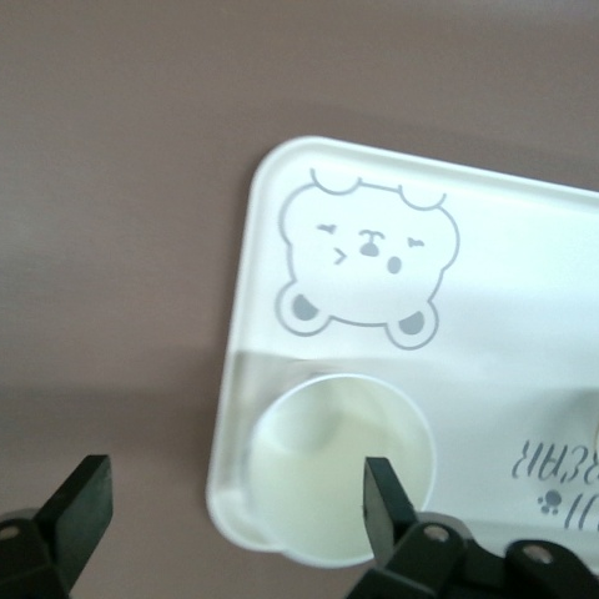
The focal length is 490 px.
> pointing at the tray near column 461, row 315: required horizontal and vertical move
In inches, please. No need to be exact. Number only. Count left and up as positive.
(-5, 2)
> Along the line the hand is pointing, how far ahead of the fingertips does the tray lie? In inches, please. No need to be exact. Number only.
5
